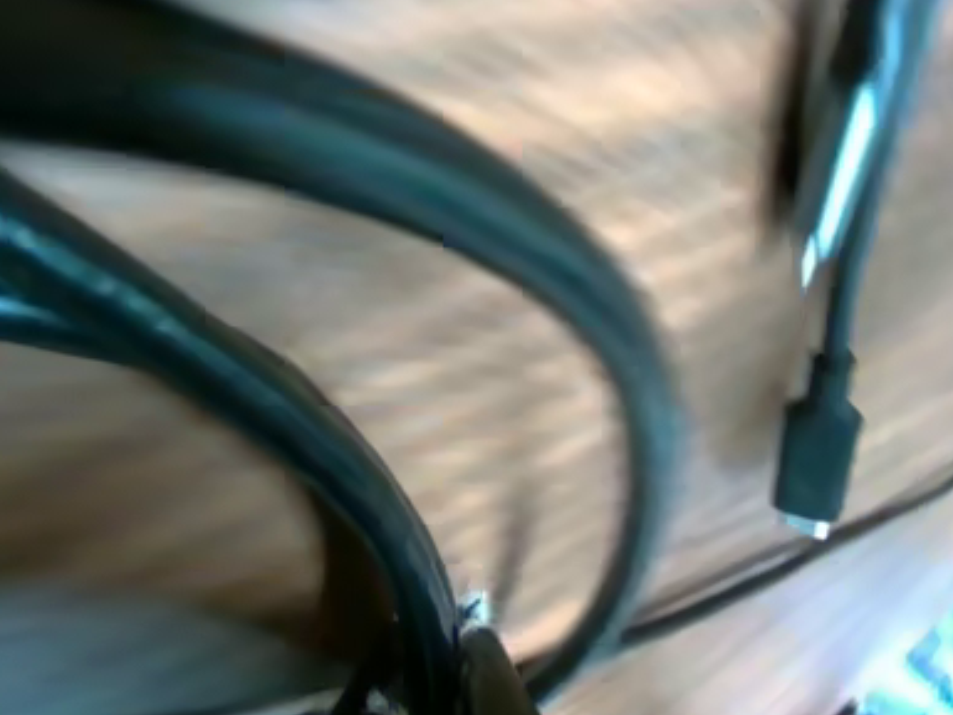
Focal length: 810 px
Q: Please estimate the fingertips' distance from the black plug. Use m. Roughly is fine. Number only.
A: 0.08
